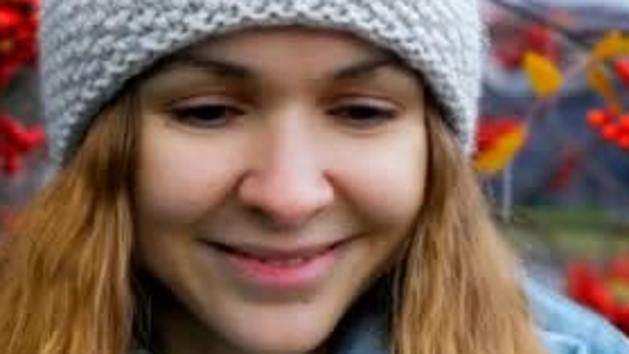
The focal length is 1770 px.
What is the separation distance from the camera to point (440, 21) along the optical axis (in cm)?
171

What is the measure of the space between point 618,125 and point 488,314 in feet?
2.31

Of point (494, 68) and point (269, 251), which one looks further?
point (494, 68)

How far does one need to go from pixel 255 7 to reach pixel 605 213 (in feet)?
8.44

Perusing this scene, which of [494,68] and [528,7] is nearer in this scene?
[528,7]

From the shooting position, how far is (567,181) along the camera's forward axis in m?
3.75

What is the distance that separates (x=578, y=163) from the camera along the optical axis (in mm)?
3385

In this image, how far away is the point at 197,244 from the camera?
5.50 ft

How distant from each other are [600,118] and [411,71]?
837 mm

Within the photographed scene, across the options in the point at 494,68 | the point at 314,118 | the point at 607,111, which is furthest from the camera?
the point at 494,68

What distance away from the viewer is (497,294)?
1.86 m

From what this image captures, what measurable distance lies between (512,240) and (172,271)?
1.86 ft

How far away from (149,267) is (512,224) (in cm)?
84

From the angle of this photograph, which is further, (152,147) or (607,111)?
(607,111)

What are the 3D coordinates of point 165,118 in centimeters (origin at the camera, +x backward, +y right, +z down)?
(-168, -14, -6)

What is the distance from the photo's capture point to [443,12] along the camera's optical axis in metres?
1.72

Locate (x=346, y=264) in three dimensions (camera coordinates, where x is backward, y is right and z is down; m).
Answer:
(-1.70, 0.03, 0.08)

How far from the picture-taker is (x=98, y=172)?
67.5 inches

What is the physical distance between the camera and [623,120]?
2459mm

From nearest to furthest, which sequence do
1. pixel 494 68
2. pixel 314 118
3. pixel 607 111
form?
pixel 314 118
pixel 607 111
pixel 494 68

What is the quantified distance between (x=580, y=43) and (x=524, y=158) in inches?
70.9

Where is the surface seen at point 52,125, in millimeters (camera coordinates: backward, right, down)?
(-1804, -267, -53)

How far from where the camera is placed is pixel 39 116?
3.48m
